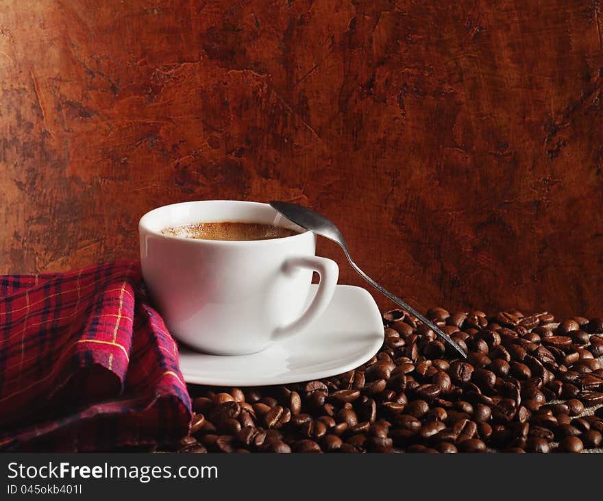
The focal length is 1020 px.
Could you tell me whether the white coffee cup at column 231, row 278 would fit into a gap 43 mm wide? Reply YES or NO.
NO
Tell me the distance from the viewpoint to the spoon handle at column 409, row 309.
477 mm
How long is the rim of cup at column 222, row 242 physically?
80 mm
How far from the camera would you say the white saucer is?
471 mm
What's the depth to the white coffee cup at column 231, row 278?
445 mm
